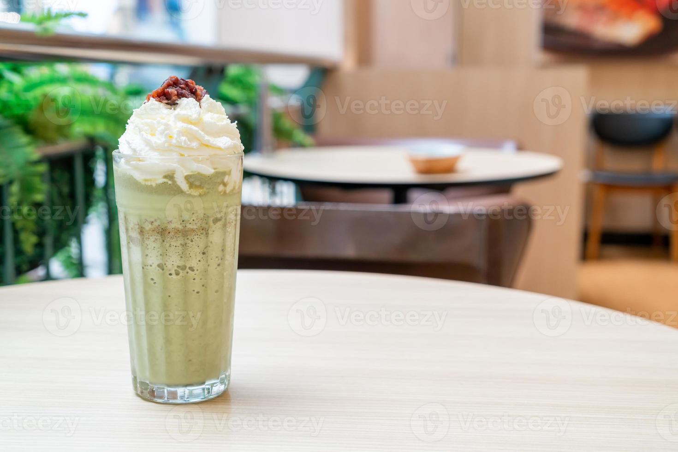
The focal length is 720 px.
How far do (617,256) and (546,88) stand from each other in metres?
2.01

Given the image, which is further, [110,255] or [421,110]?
[421,110]

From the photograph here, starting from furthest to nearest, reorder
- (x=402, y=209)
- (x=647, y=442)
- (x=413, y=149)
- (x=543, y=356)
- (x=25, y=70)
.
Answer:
1. (x=413, y=149)
2. (x=25, y=70)
3. (x=402, y=209)
4. (x=543, y=356)
5. (x=647, y=442)

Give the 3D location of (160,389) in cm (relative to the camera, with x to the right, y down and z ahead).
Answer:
(-15, 14, 60)

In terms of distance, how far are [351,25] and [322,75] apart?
1.41 feet

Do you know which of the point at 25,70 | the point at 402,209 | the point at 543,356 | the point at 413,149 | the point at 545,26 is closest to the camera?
the point at 543,356

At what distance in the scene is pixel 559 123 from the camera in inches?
143

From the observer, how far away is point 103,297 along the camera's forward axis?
88cm

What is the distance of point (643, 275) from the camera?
15.0 ft

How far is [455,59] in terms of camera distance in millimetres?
4223

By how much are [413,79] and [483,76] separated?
0.36 m

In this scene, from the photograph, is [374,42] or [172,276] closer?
[172,276]

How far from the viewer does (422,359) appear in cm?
70

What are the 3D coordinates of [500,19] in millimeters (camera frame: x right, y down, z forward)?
(944, -1207, 4176)

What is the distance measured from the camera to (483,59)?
4215 millimetres

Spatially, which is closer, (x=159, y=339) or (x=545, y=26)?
(x=159, y=339)

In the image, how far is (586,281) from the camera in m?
4.41

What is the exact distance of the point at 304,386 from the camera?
63cm

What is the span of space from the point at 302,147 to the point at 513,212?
4.76 ft

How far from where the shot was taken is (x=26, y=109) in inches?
62.7

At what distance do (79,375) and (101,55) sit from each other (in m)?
1.11

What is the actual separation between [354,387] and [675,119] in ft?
17.5

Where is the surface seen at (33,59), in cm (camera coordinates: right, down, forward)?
(-58, -32, 135)
